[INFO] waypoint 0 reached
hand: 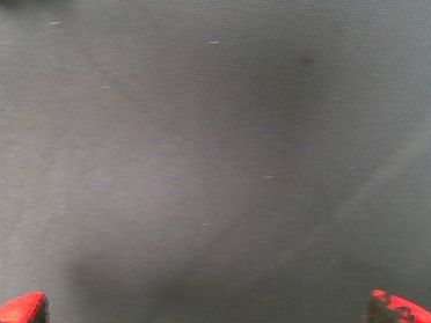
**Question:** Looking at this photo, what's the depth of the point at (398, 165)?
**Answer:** 0.124 meters

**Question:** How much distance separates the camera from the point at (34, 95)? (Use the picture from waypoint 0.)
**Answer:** 0.102 meters

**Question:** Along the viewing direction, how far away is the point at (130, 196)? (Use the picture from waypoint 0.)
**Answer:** 0.112 meters

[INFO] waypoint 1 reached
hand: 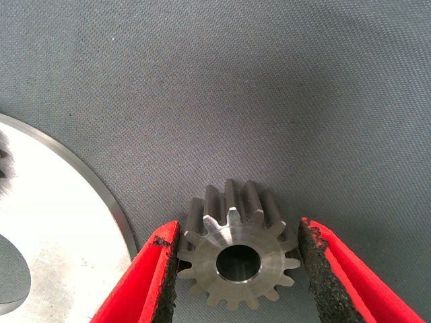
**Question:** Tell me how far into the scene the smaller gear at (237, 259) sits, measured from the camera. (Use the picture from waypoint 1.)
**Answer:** 0.088 meters

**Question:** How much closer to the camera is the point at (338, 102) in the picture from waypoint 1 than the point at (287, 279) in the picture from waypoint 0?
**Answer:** 0.029 meters

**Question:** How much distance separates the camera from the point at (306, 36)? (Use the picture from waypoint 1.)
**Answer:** 0.089 meters

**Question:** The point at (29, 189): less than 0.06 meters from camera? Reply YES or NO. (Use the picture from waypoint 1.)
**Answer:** NO

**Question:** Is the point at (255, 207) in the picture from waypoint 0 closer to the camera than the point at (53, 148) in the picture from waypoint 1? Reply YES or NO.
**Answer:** NO

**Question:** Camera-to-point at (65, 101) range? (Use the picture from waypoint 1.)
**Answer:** 0.095 meters

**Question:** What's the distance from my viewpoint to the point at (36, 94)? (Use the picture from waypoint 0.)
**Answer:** 0.102 meters

